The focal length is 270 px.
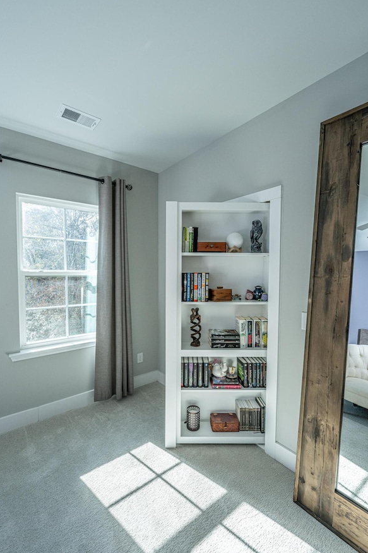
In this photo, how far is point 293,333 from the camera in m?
1.93

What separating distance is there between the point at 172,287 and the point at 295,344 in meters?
0.97

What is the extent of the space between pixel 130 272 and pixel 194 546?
2.37 metres

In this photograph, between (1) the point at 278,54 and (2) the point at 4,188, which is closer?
(1) the point at 278,54

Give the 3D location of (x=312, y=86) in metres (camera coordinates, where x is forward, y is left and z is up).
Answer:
(1.78, -0.82, 1.21)

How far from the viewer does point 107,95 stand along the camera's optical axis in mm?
1883

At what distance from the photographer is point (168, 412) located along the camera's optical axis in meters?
2.10

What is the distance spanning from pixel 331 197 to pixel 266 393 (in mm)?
1453

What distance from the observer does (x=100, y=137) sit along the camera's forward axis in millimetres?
2498

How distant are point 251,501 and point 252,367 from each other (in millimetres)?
851

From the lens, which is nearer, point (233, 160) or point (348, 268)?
point (348, 268)

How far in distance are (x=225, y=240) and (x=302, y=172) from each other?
791 millimetres

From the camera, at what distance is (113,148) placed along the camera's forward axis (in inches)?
107

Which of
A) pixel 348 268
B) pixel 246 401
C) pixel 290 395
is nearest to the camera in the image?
pixel 348 268

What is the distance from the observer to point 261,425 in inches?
86.0

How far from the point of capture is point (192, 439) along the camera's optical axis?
7.06 feet

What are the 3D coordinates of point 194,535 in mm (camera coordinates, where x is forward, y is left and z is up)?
(1403, -56, -1364)

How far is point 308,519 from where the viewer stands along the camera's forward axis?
4.94 ft

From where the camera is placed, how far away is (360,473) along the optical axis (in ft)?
4.51

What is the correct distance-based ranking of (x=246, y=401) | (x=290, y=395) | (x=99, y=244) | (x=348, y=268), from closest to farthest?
1. (x=348, y=268)
2. (x=290, y=395)
3. (x=246, y=401)
4. (x=99, y=244)

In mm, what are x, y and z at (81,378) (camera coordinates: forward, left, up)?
(2768, 1057, -1053)

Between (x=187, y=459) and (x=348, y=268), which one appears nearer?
(x=348, y=268)

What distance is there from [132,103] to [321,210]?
1498 mm
